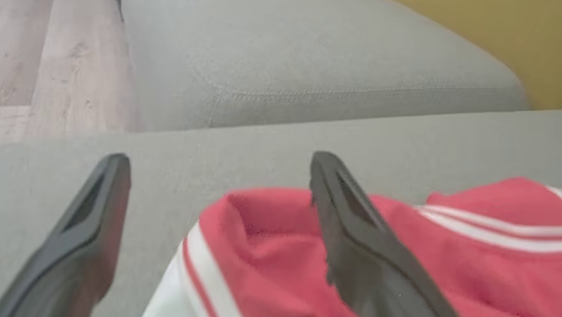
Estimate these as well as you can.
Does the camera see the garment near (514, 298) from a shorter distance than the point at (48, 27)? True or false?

True.

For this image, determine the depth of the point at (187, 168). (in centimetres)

It's roughly 34.9 centimetres from the lens.

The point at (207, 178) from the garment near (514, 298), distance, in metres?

Straight line: 0.202 metres.

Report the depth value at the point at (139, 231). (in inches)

Close to 11.0 inches.

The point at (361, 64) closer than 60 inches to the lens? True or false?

True.

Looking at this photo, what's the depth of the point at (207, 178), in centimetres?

34.0 centimetres or so.

